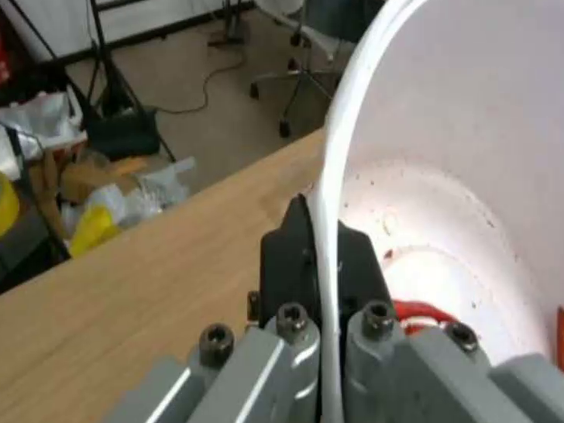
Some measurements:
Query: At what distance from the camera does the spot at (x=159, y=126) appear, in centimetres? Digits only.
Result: 220.6
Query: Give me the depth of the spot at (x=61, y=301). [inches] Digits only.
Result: 21.2
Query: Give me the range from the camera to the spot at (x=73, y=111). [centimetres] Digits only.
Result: 165.2
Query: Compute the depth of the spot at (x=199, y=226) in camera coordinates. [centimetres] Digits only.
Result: 64.0
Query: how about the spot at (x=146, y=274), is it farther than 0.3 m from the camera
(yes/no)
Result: yes
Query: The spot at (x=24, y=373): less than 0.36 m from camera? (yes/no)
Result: no
